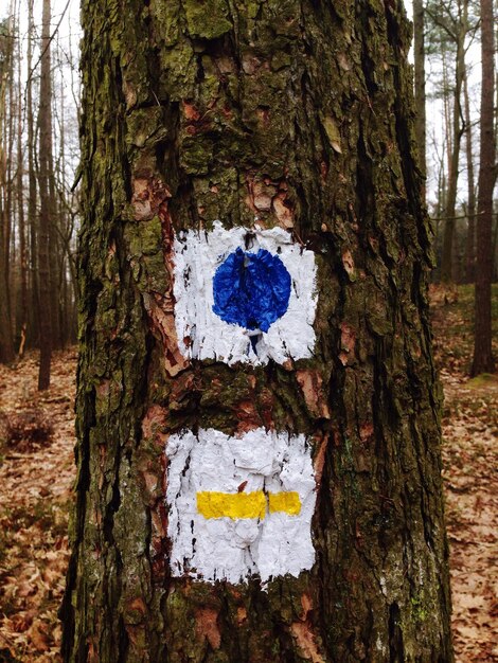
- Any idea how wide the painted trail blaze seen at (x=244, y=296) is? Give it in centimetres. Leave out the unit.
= 11.9
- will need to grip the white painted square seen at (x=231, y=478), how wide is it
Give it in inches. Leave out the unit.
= 4.7
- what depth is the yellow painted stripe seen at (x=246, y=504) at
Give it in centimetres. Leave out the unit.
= 60.2
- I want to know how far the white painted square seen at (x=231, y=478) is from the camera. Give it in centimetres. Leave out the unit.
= 60.1
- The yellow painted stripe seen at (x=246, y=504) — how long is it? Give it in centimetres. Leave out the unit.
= 8.5
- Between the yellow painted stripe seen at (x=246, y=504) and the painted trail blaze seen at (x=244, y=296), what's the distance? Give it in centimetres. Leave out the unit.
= 17.3
